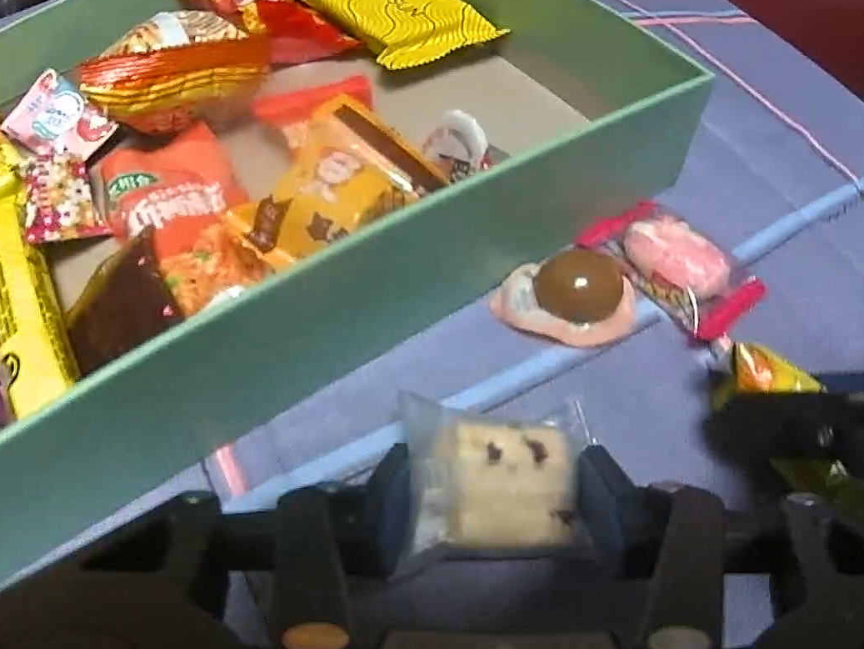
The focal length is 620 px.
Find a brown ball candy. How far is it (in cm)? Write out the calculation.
Pixel: (579, 285)
Opposite edges: (533, 286), (623, 286)
Span in the image = 623 − 533 = 90 px
Real span ≈ 3.0 cm
Distance from the camera = focal length × real span ÷ span in the image = 620 × 3.0 ÷ 90 = 20.7 cm
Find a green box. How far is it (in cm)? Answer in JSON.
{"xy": [190, 391], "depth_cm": 13.7}
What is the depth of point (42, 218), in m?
0.181
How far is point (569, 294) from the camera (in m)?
0.197
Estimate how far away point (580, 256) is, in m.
0.205
